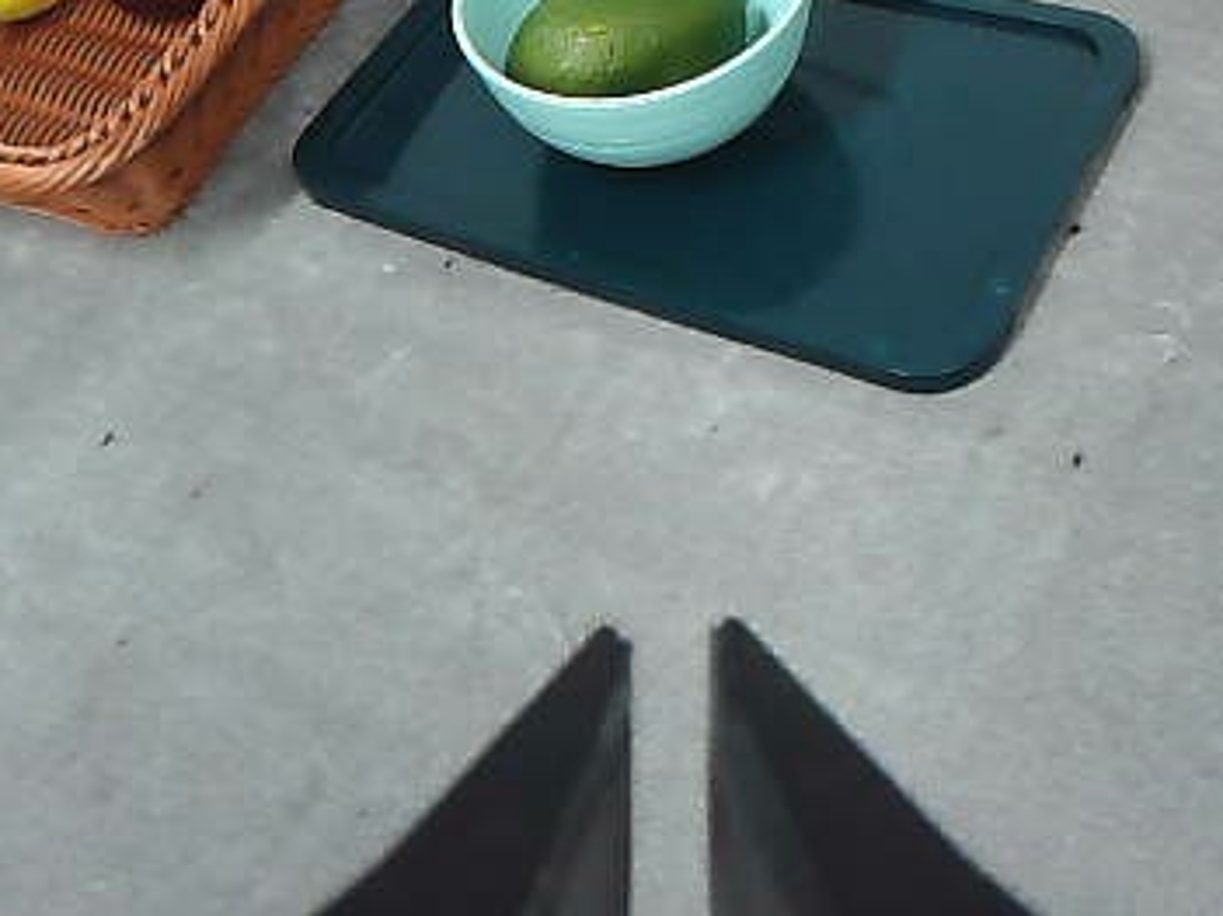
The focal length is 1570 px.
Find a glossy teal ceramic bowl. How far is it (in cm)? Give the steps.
Position in the image: (642, 130)
Edge pixels: (451, 12), (810, 12)
Span in the image = 810 - 451 = 359 px
Actual span ~ 11.7 cm
Distance from the camera = focal length * actual span / span in the image = 1570 * 11.7 / 359 = 51.2 cm
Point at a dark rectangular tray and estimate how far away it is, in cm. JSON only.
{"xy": [911, 186], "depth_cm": 50.3}
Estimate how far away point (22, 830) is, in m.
0.42
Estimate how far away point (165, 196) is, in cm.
55.3
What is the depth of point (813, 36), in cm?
56.0
